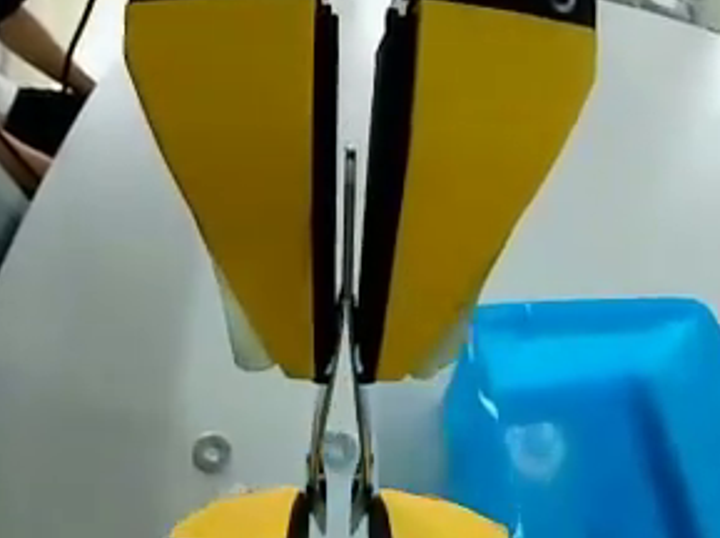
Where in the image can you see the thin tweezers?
(345, 300)

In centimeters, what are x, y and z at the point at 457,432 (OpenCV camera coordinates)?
(3.6, 6.1, 18.8)

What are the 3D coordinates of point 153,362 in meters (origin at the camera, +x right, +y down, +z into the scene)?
(-0.088, 0.041, 0.212)

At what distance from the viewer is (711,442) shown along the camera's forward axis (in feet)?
0.579

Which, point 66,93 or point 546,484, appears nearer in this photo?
point 546,484

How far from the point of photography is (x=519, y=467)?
0.193 meters

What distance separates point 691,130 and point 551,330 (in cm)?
36.7

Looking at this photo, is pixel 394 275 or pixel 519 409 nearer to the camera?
pixel 394 275

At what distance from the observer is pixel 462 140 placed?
0.054 m

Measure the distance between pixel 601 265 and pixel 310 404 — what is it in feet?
0.599

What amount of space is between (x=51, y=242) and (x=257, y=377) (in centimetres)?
14.2

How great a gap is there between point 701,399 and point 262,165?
21.6 cm

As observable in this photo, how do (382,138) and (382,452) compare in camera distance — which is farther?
(382,452)

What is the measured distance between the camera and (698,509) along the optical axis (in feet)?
0.568

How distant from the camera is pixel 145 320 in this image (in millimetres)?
226

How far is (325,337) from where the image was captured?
0.065m

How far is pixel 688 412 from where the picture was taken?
0.633 feet

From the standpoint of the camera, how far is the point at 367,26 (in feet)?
1.565
